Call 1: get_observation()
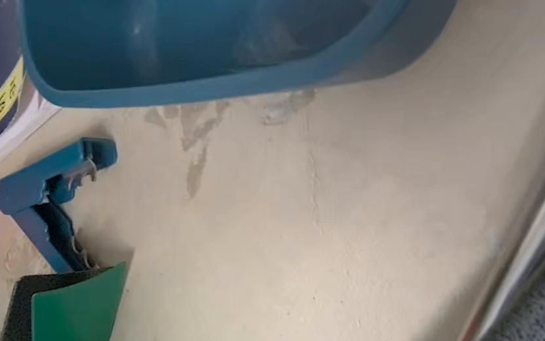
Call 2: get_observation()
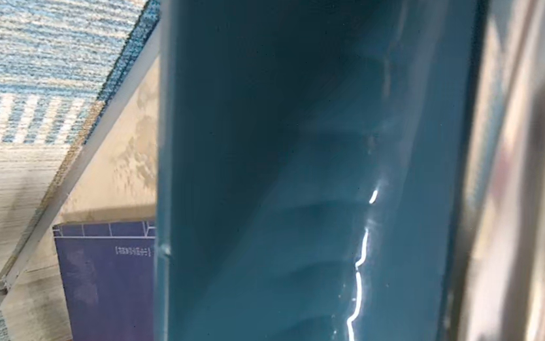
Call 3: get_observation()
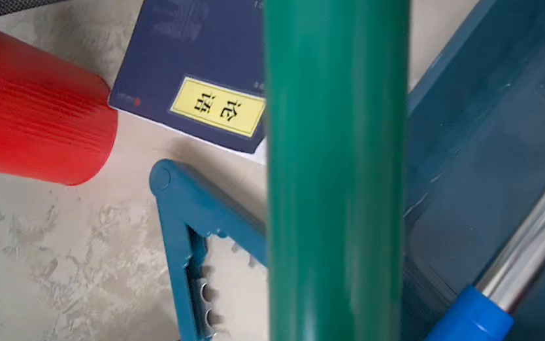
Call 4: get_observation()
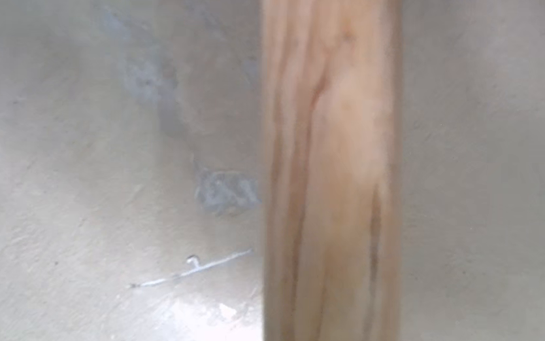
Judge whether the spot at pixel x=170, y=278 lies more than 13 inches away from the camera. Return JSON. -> {"estimate": false}
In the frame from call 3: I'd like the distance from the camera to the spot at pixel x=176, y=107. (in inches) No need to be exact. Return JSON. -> {"estimate_in": 15}
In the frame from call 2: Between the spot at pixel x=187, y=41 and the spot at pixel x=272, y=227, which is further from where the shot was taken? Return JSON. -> {"estimate": "spot at pixel x=272, y=227"}
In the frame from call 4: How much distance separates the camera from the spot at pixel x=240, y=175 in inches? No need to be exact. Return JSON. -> {"estimate_in": 5}
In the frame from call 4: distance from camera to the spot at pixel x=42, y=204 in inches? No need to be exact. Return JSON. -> {"estimate_in": 6}
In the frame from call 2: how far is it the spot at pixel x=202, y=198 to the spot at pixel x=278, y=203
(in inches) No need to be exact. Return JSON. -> {"estimate_in": 1}
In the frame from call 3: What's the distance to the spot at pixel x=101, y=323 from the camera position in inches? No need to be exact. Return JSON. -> {"estimate_in": 17}
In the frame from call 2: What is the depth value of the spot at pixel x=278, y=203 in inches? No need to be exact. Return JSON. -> {"estimate_in": 5}
